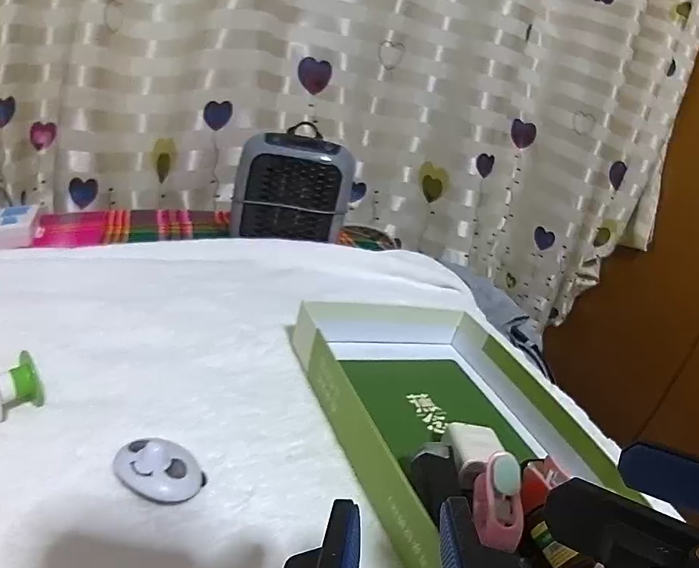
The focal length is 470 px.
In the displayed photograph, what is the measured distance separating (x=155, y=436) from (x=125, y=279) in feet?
0.595

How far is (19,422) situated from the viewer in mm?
212

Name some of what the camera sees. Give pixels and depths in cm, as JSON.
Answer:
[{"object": "small grey heater", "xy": [293, 189], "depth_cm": 47.0}, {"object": "pink clip", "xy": [501, 500], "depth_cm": 19.6}, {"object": "grey round toy", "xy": [159, 470], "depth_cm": 19.0}, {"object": "green spool", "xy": [13, 386], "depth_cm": 21.4}, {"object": "green box", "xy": [366, 423], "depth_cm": 23.0}]

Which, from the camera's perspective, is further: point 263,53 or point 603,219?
point 603,219

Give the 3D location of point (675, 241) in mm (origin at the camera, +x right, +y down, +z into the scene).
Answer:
(672, -127, 825)

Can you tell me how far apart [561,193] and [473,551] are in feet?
3.114

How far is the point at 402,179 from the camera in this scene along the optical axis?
34.30 inches

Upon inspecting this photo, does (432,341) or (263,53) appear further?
(263,53)

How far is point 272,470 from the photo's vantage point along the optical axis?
0.752 ft

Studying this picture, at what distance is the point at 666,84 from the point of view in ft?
2.559

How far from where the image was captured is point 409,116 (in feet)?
2.648

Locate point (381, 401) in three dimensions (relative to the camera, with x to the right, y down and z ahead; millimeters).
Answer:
(21, 77, 303)

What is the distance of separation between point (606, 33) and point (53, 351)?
99.5cm

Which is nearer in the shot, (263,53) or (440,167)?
(263,53)

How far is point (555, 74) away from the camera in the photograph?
2.740 feet

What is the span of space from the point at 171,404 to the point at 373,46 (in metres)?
0.676

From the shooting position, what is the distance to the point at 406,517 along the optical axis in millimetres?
191

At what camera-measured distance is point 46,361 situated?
0.859 ft
